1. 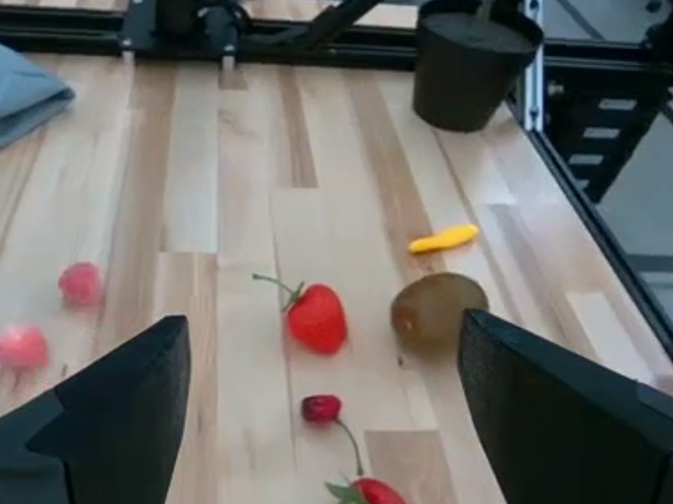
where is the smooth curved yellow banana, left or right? right
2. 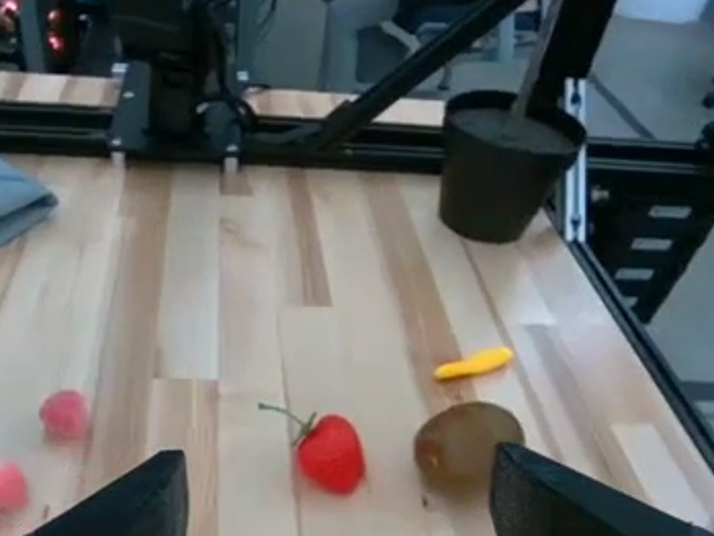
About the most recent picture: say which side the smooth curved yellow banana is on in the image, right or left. right
